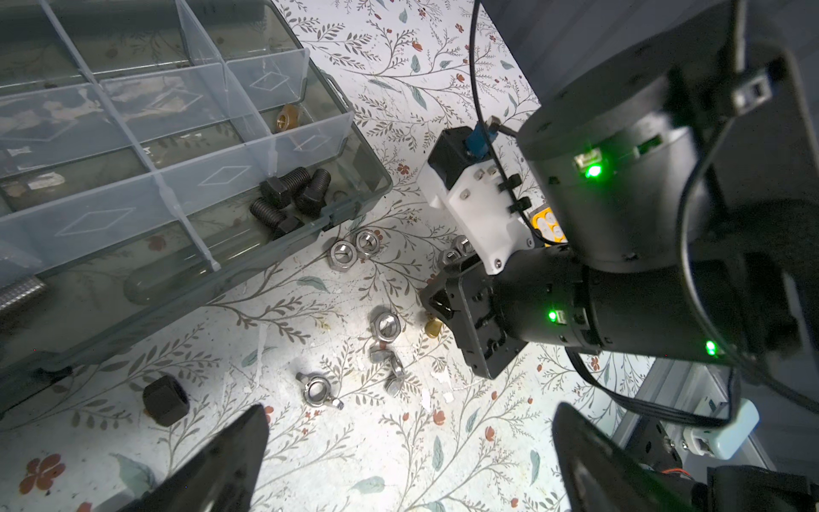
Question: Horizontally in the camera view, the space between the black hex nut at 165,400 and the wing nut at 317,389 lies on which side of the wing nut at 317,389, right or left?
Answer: Left.

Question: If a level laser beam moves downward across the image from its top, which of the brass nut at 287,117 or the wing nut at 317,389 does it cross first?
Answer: The brass nut.

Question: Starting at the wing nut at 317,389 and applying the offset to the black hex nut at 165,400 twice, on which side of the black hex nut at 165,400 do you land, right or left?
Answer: Left.

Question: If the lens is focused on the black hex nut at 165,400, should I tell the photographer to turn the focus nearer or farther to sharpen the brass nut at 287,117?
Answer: Farther.

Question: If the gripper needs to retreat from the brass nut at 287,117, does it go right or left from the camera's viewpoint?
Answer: Right.

